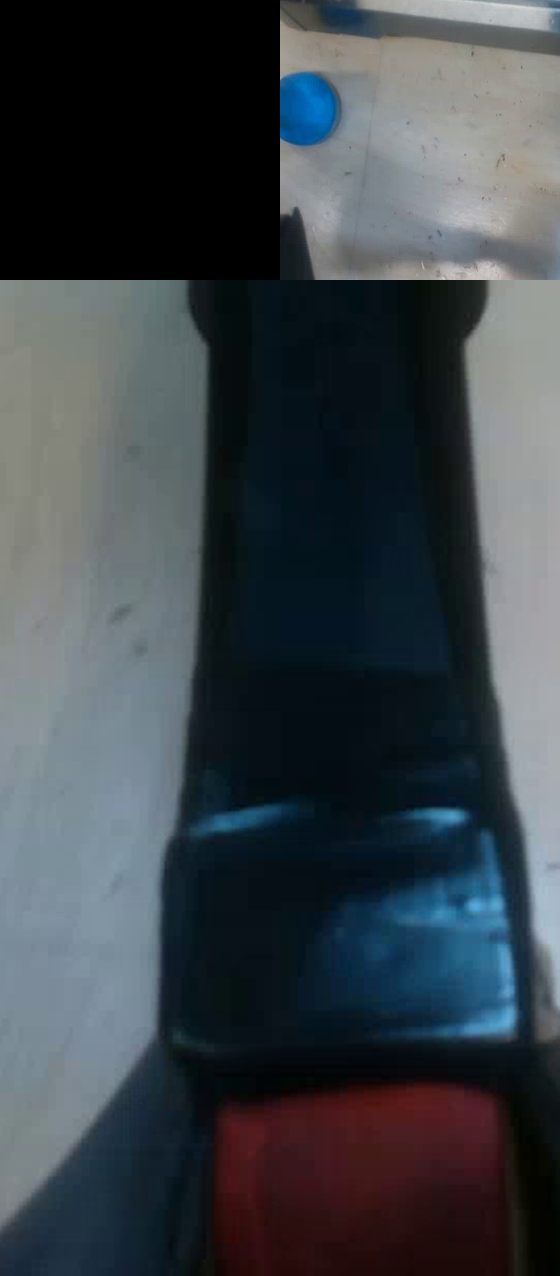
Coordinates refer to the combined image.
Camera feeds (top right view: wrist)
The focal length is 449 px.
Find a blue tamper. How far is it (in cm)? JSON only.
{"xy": [303, 107], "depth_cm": 29.1}
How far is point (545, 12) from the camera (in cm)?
22.0
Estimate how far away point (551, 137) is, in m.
0.273
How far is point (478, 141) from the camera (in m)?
0.286
